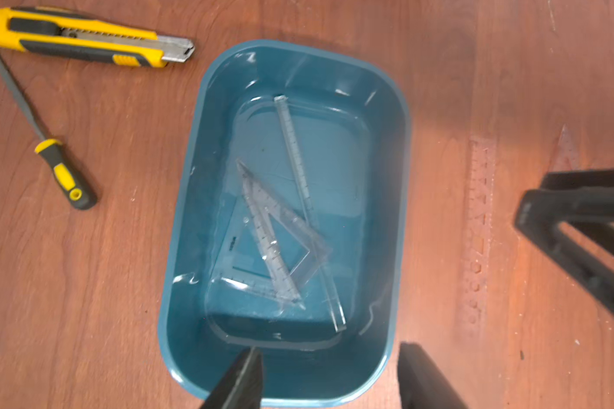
- the teal storage box physical width: 16.7 centimetres
